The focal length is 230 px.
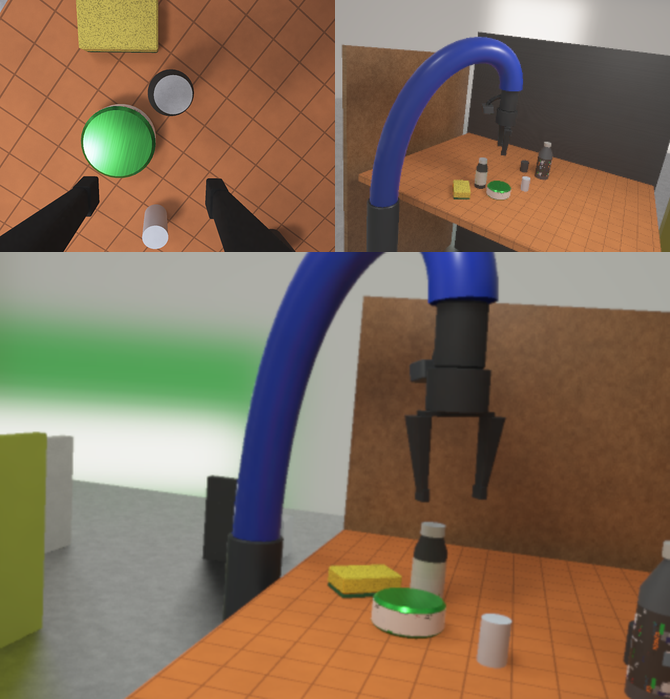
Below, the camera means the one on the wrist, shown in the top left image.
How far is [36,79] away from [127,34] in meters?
0.127

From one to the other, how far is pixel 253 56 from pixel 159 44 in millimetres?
115

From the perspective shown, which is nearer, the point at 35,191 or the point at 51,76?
the point at 51,76

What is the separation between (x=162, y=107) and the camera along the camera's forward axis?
0.175 m

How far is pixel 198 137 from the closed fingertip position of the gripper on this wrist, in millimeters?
161

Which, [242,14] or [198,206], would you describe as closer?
[242,14]

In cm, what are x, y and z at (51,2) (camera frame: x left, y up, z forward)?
(13.2, 14.0, 25.7)

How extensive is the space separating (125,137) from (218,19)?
0.176m

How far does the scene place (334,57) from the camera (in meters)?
0.281

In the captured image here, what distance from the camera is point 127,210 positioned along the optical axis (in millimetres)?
308

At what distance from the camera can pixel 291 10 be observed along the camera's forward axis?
269mm

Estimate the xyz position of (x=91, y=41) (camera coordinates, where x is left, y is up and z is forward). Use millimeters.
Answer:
(80, 90, 240)

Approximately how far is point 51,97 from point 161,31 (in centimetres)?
15.5

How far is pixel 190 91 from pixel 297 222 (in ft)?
0.908

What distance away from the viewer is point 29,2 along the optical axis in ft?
0.840

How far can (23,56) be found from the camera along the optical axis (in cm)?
26.6

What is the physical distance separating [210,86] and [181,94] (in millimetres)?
118

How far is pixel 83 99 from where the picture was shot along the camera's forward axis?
278 millimetres

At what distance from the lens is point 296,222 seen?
1.054ft

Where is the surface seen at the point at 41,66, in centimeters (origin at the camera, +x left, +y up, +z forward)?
(15.1, 7.1, 26.9)

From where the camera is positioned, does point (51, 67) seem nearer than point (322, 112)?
Yes

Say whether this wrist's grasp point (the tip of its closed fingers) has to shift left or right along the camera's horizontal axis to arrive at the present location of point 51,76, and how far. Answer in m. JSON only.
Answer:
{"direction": "left", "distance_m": 0.130}

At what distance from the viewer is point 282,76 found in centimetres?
28.3

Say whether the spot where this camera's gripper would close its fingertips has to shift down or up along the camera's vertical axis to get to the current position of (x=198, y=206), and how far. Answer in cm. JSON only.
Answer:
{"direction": "down", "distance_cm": 7.0}

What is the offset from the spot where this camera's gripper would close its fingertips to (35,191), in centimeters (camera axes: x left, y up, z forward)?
(16.5, -4.6, 15.6)
